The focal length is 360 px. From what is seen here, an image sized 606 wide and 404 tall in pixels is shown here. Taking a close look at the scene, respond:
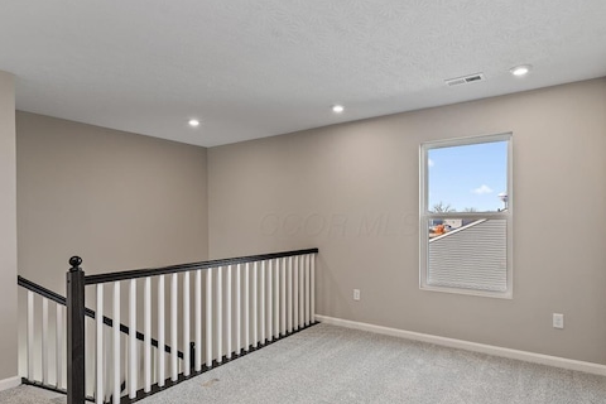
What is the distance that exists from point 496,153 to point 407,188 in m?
0.94

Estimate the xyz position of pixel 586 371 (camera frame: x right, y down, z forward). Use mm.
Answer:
(2316, 1386, 2670)

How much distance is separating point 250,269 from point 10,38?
2.49 m

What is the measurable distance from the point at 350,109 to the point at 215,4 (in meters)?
2.04

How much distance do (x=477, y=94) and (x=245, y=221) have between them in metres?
3.53

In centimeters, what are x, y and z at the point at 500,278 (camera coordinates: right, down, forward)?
(187, 72, 321)

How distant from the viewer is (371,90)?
3.30m

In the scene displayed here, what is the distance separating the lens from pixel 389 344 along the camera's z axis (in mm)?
3559

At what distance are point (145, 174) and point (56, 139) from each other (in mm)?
1094

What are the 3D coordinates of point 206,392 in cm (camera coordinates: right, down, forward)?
(-70, 141, 269)

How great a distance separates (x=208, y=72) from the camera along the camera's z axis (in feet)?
9.94

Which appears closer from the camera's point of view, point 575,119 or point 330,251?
point 575,119

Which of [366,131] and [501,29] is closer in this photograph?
[501,29]

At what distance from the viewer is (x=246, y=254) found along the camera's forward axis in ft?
17.8

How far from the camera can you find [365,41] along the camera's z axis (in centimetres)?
241

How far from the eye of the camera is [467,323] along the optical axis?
334 cm

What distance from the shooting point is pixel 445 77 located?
2939 mm

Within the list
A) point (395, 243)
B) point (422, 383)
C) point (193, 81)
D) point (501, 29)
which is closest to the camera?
point (501, 29)

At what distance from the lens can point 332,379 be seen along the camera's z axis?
2784mm

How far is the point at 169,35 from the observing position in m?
2.45

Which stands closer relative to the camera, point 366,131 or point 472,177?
point 472,177

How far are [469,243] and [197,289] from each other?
259 centimetres

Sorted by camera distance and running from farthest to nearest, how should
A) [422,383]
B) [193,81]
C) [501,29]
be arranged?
[193,81] → [422,383] → [501,29]
